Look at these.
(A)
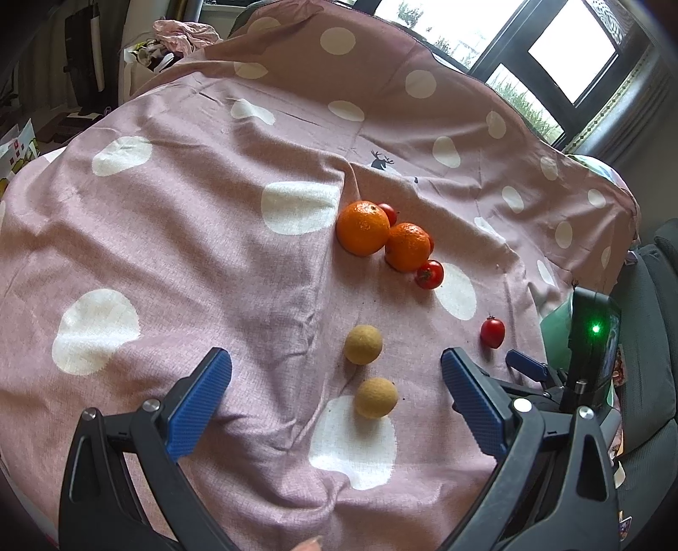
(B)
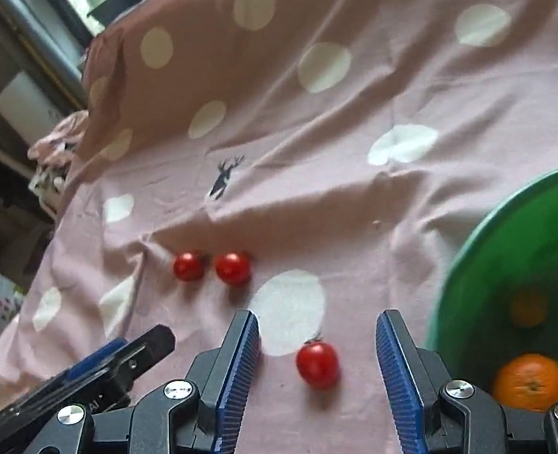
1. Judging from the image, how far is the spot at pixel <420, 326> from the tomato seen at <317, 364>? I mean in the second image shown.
about 7 centimeters
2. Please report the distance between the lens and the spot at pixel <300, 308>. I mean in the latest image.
about 27 centimeters
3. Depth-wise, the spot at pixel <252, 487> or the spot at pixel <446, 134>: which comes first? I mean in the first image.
the spot at pixel <252, 487>
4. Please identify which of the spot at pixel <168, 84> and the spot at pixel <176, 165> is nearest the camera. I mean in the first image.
the spot at pixel <176, 165>
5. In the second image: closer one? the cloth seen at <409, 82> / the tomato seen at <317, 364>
the tomato
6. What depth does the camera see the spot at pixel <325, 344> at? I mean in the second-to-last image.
about 16 centimeters
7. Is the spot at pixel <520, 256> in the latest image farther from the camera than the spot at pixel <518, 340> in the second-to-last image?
no
